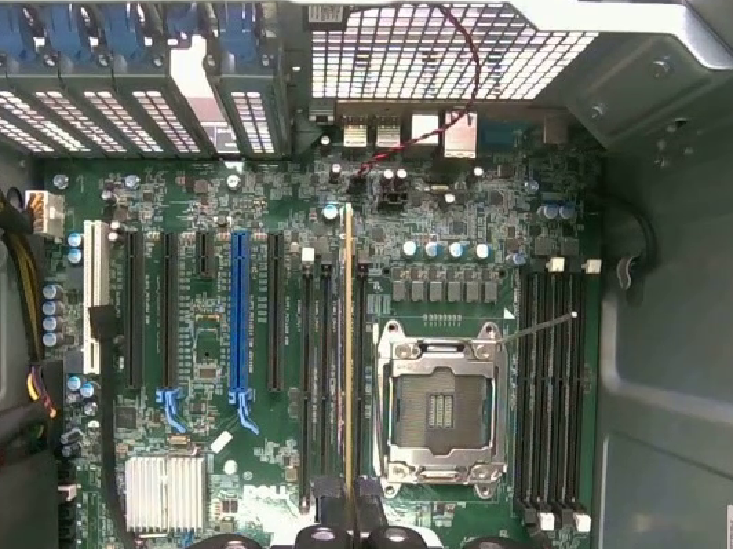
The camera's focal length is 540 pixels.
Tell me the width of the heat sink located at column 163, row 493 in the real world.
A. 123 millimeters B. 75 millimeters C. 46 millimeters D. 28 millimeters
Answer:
C
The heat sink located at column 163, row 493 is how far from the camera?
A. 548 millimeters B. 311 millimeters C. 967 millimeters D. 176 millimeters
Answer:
B
